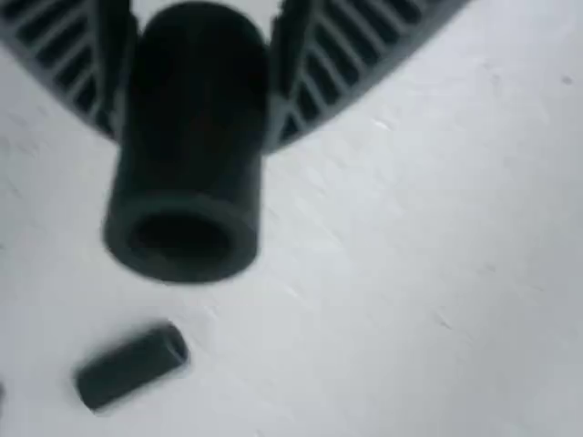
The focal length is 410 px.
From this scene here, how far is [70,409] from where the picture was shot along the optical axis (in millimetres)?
252

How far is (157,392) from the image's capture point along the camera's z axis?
247mm

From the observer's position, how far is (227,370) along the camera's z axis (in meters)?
0.25

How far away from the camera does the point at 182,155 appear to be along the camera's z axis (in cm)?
5.1

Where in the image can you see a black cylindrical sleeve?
(186, 182)

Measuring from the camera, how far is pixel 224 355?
0.25 metres

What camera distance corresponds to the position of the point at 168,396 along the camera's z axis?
246 millimetres

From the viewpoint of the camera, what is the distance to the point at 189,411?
0.24m
